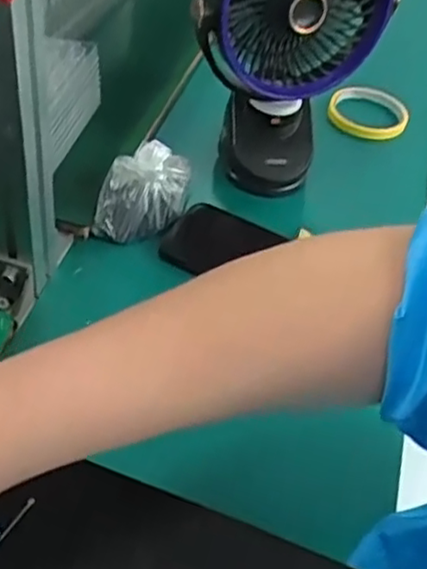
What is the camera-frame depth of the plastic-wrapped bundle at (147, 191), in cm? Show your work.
Edges: (155, 139), (121, 244)
Physical span across the line of sight ≈ 10.0 cm
Apparent span = √((155 − 121)² + (244 − 139)²) = 110 px
Focal length ≈ 670 px
Depth = focal length × physical span ÷ apparent span = 670 × 10.0 ÷ 110 = 60.9 cm
